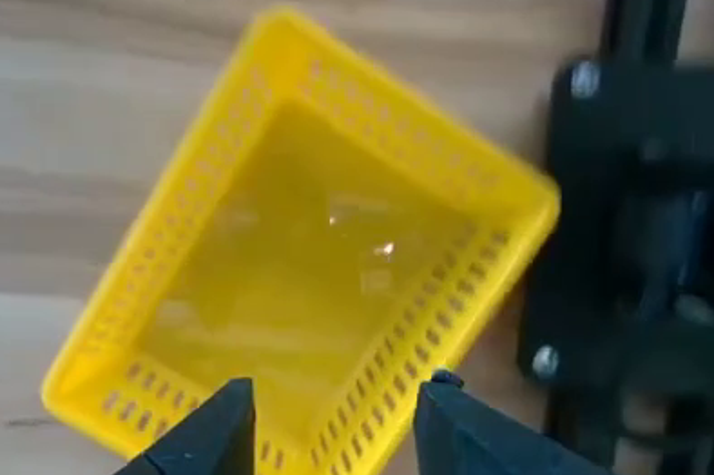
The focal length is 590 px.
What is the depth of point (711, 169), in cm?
21.2
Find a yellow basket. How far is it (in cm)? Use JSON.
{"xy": [341, 227], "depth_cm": 24.9}
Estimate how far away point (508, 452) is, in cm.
7.6
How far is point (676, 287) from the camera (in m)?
0.183
